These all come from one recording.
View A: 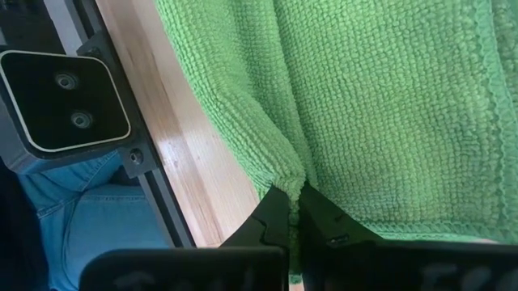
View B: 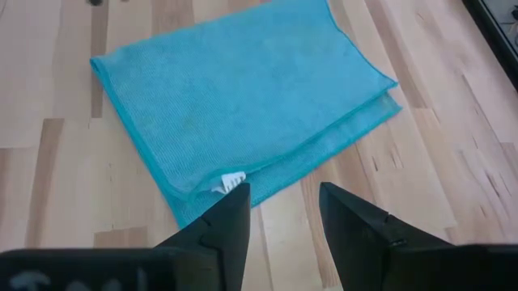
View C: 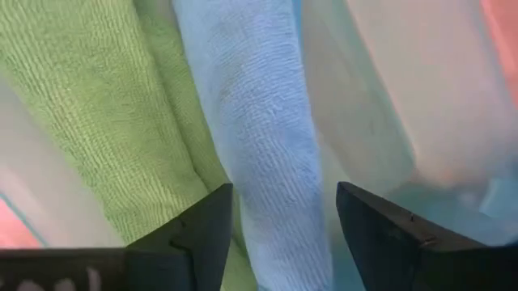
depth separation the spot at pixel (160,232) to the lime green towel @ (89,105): 54 mm
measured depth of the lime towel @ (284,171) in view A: 99 mm
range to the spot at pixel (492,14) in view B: 457 mm
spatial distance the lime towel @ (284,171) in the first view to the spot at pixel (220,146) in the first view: 40 mm
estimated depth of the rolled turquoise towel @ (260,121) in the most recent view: 112 mm
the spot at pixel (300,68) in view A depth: 106 mm
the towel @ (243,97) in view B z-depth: 279 mm
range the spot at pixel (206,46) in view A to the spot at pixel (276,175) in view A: 57 mm
